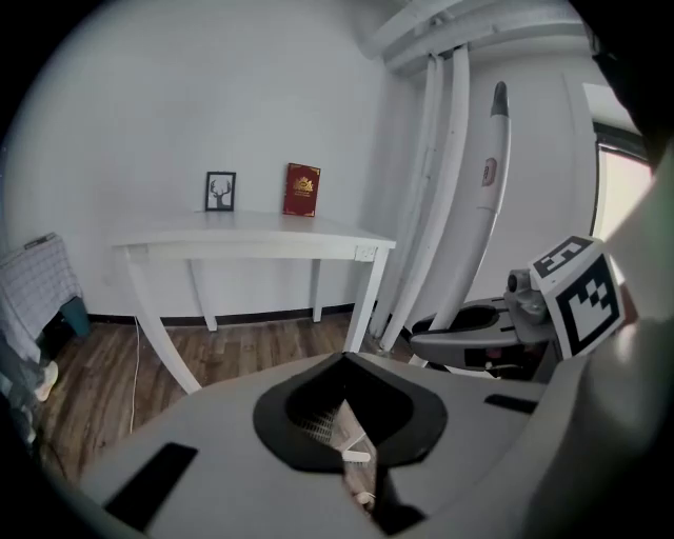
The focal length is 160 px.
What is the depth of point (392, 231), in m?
1.167
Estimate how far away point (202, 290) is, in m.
0.749
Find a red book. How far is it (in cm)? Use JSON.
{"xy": [301, 190], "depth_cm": 76.9}
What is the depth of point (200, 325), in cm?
83.5
